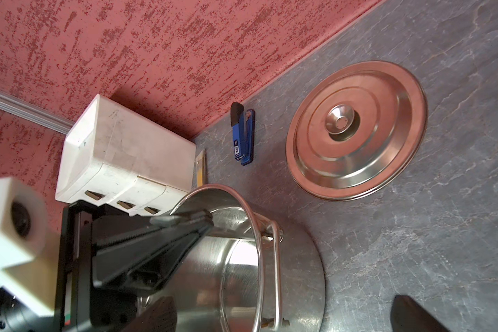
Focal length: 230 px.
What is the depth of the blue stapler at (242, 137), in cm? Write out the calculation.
Actual size: about 14.9 cm
Edge pixels: (242, 105), (242, 164)
Size in the image = 164 - 105 = 59 px
Distance from the camera = focal length * actual size / size in the image = 230 * 14.9 / 59 = 58.1 cm
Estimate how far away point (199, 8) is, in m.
0.493
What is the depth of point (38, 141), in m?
0.680
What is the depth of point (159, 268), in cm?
19.4
